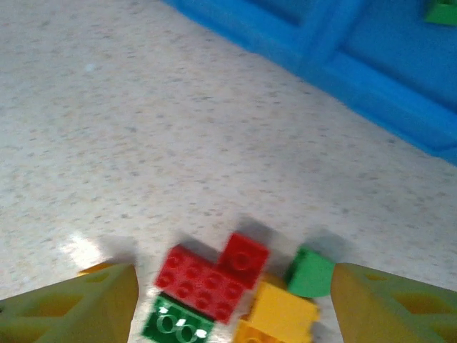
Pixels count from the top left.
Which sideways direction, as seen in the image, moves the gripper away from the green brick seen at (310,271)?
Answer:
left
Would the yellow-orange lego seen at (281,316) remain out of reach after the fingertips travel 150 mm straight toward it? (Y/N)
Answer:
N
